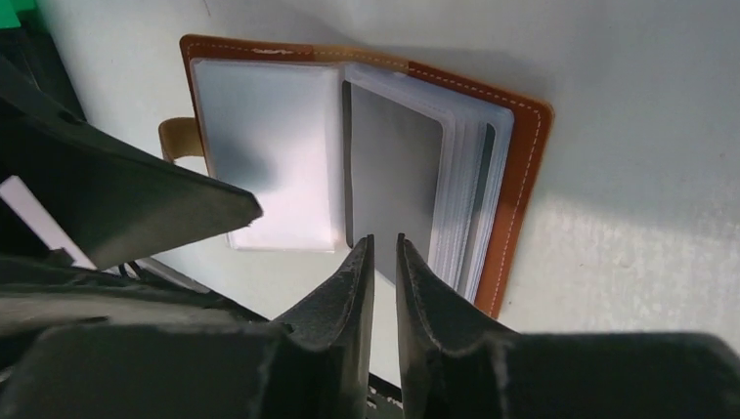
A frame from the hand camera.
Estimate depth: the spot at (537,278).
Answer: Maybe 16.5 centimeters.
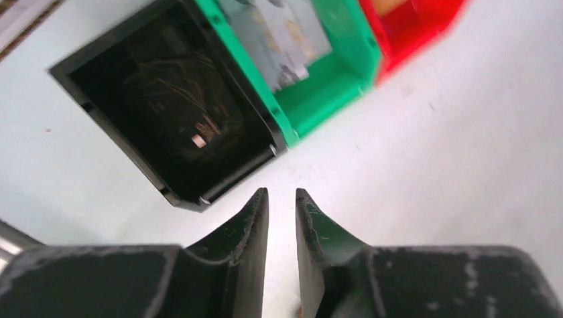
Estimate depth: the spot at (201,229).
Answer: Maybe 35.8 centimeters.
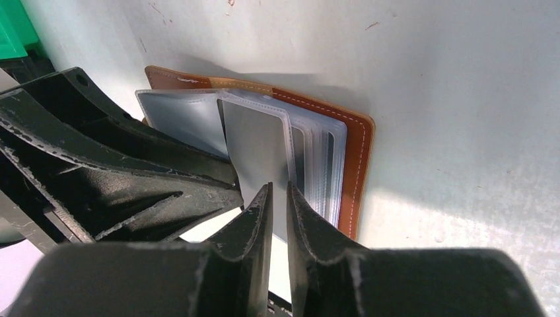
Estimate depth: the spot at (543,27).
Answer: Maybe 7.7 centimeters.
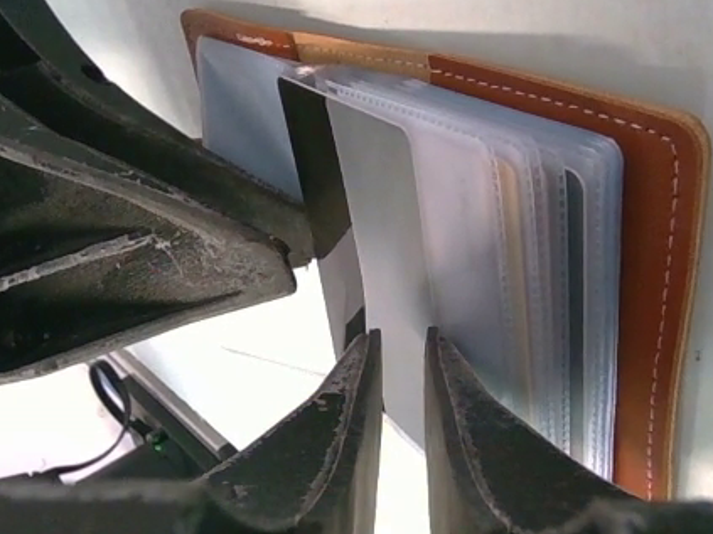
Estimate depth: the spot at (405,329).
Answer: Maybe 16.2 centimeters.
